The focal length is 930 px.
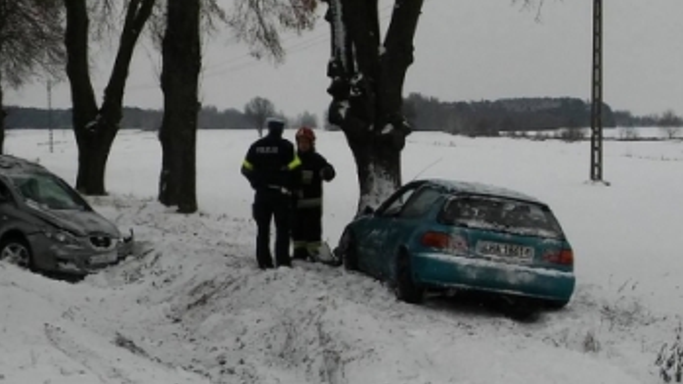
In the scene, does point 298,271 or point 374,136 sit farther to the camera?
point 374,136

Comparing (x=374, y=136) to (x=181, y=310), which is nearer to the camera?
(x=181, y=310)

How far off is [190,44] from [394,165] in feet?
24.2

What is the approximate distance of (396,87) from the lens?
13.5 meters

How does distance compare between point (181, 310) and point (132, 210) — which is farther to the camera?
point (132, 210)

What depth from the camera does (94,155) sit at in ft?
76.5

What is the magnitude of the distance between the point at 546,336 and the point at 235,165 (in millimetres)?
42638

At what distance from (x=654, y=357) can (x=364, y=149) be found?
6.38 m

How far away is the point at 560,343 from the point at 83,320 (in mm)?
5002

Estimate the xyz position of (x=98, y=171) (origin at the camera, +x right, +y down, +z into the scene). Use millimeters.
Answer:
(-6120, -493, 23590)

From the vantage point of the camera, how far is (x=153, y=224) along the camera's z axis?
17.7 metres

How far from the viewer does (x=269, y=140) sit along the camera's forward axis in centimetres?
1149

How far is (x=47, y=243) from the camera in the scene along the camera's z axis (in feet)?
43.7

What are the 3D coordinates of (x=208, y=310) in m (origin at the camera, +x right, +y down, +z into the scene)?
(-1.54, 1.38, 10.70)

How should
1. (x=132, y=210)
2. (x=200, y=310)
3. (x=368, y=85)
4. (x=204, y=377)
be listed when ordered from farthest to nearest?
(x=132, y=210) > (x=368, y=85) > (x=200, y=310) > (x=204, y=377)

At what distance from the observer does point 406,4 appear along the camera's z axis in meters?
13.4

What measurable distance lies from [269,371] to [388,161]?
550 cm

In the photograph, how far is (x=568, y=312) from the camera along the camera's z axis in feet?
33.9

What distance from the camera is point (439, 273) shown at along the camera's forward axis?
9.75 meters

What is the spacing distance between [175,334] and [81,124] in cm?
1415

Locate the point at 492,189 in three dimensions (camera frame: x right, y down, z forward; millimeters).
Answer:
(1768, -26, 10855)

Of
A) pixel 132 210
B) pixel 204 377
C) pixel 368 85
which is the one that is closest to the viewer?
pixel 204 377

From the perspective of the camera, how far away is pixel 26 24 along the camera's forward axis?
33.2m
